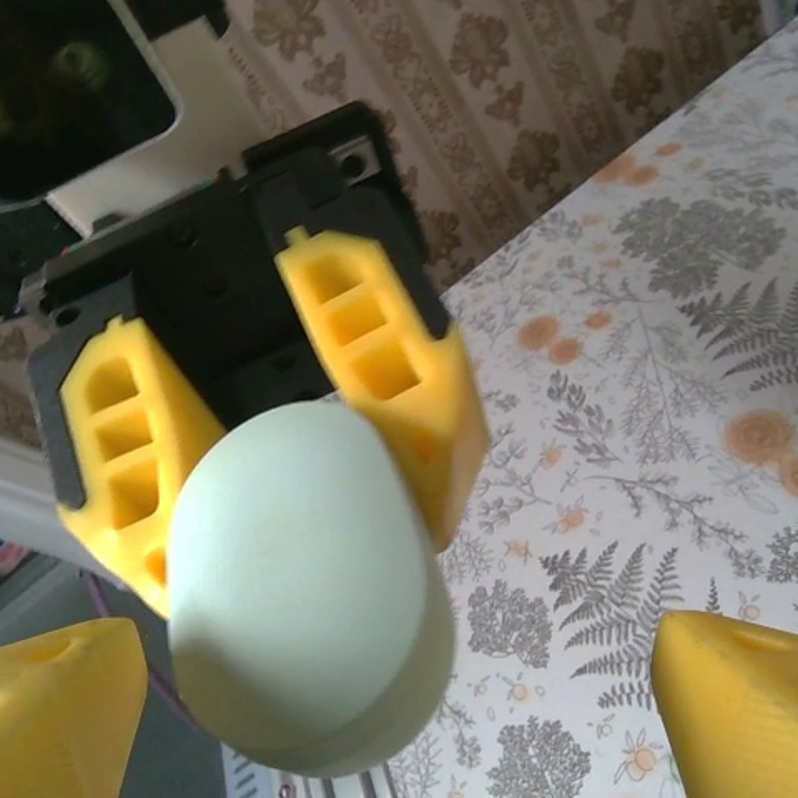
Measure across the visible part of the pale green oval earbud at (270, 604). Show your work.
Actual size: about 3.9 cm
Edges: (169, 637), (430, 553)
Size in pixels = sqrt((430 - 169)^2 + (637 - 553)^2) = 274 px
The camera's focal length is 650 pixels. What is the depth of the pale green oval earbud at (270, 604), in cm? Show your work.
Distance from the camera = focal length * actual size / size in pixels = 650 * 3.9 / 274 = 9.3 cm
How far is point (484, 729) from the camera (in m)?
0.40
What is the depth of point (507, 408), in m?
0.56
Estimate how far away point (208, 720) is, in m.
0.09
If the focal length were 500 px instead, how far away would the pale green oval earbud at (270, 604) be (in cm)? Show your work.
Distance from the camera = focal length * actual size / size in pixels = 500 * 3.9 / 274 = 7.1 cm
